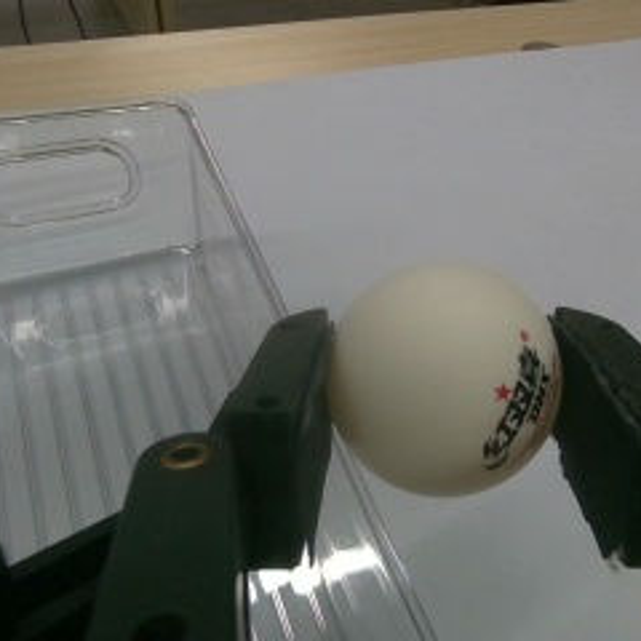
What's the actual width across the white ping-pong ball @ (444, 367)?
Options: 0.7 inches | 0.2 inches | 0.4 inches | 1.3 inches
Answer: 1.3 inches
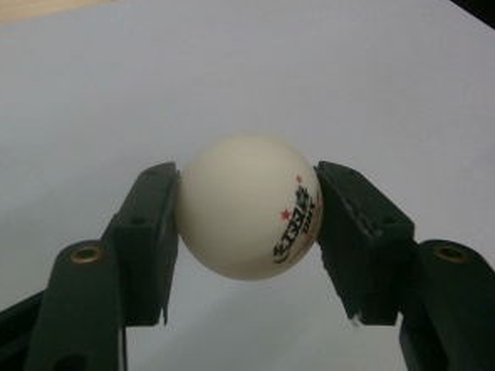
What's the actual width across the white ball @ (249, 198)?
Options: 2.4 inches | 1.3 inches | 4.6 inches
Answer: 1.3 inches
